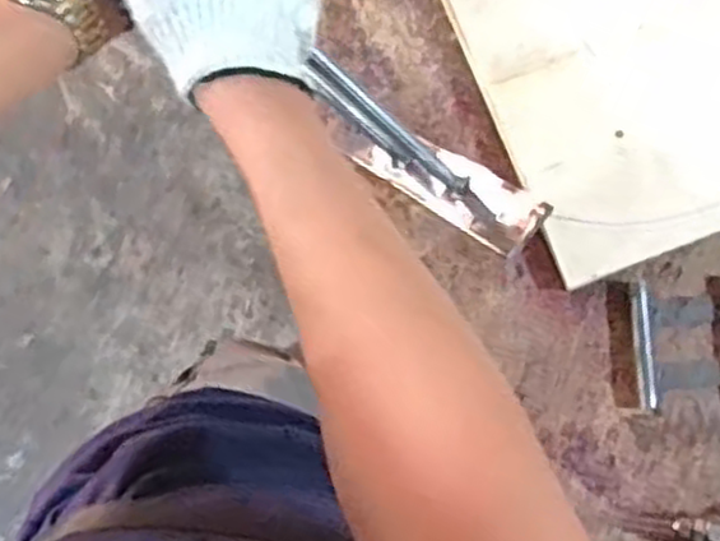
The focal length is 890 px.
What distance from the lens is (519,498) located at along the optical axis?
1.005 ft

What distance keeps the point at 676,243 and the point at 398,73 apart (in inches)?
9.88

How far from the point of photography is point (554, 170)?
0.653m

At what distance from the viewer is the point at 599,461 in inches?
24.99

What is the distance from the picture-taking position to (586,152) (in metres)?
0.655

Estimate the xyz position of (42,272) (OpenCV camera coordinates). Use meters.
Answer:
(-0.491, 0.001, 1.452)

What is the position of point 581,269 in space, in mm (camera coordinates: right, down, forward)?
(163, -1, 641)

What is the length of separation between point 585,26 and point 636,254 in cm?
18.1

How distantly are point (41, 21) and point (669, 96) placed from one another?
0.450 m

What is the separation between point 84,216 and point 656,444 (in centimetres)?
106.7

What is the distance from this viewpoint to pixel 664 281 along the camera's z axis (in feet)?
2.143

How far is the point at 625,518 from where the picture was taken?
626 mm

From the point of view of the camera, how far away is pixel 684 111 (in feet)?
2.153

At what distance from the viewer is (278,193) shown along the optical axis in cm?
38.0

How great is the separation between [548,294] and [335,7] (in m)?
0.285

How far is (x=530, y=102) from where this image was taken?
0.665m

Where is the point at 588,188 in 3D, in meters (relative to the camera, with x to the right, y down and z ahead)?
(0.171, -0.062, 0.651)
